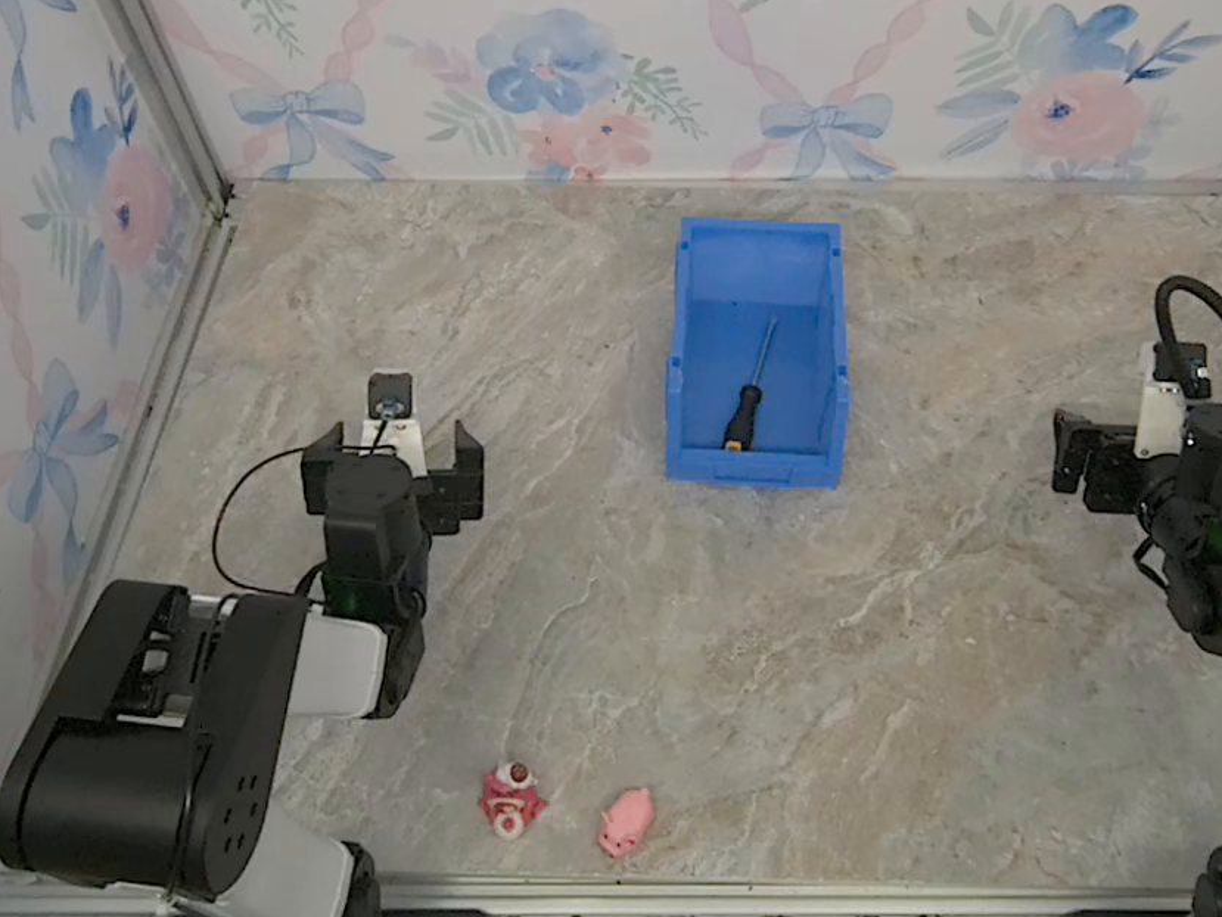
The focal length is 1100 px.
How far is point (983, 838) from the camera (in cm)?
81.3
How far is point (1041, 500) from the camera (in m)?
0.99
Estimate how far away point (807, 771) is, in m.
0.84
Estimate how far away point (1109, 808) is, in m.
0.82
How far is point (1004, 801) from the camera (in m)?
0.83
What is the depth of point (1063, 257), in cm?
116.9
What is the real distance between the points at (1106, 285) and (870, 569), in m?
0.42
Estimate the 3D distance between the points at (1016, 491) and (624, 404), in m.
0.37
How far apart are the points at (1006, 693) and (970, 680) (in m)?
0.03
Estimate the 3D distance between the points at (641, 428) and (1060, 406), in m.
0.40
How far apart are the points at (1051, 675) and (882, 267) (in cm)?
44.1
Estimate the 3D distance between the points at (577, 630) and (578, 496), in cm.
12.4
